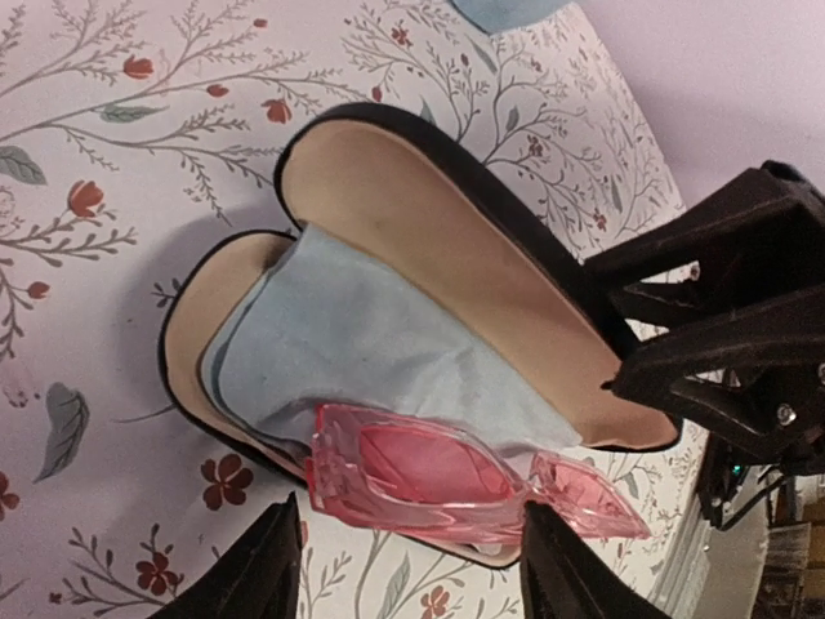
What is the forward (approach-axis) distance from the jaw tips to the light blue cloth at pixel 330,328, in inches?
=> 2.0in
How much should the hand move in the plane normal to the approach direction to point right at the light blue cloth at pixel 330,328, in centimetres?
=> 2.4cm left, then 2.5cm up
